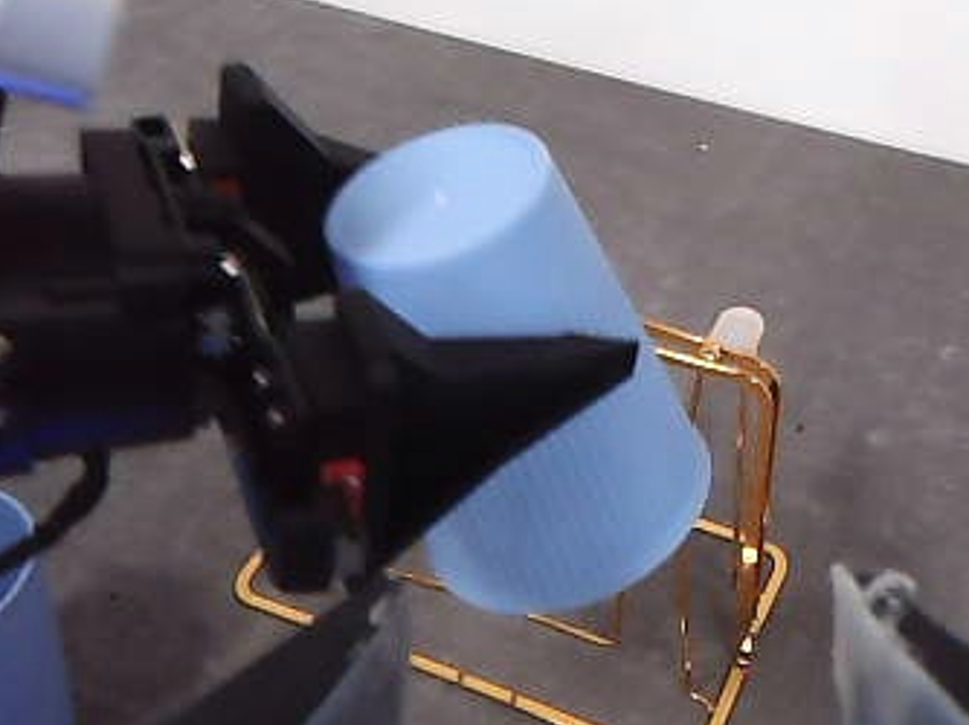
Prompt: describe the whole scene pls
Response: A black robotic gripper reaches in from the left and grips a light blue cup at an angle. Behind and below it, a gold wire rack with a whitish tip on one prong stands on a dark grey surface, with a white area at the top right. Part of another blue container shows at the left edge, and the tips of another gripper poke in at the bottom.

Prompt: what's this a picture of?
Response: A black robot gripper is holding a light blue cup tilted over a gold wire rack on a grey surface.

Prompt: From fingertips to the held cup at [584, 488], what's the distance? (Unit: cm) Roughly is fine. Digits only.
Response: 22

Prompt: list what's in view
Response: Black gripper, light blue cup, gold wire rack, partial blue container, gripper tips at the bottom

